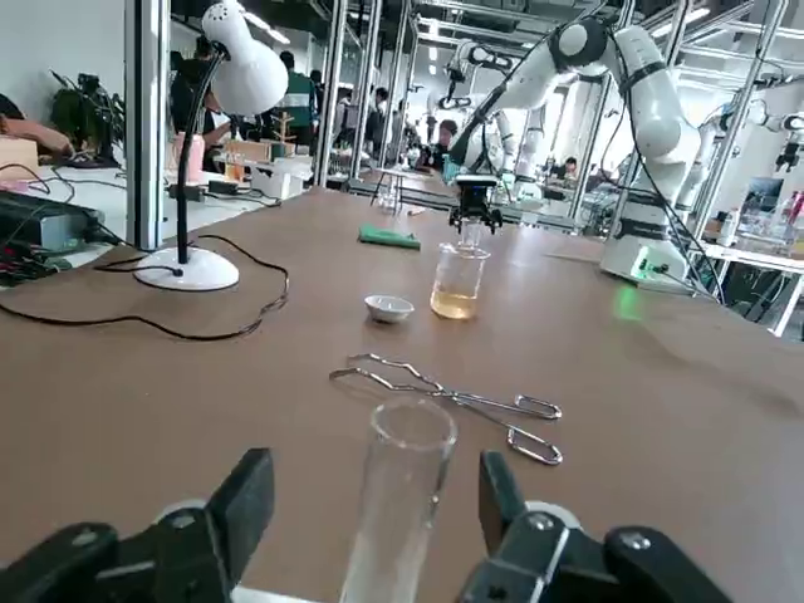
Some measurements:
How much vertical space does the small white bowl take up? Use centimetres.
about 2 centimeters
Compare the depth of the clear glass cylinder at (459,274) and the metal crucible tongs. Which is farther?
the clear glass cylinder
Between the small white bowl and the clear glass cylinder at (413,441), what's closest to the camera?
the clear glass cylinder
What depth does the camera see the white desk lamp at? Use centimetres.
about 67 centimeters
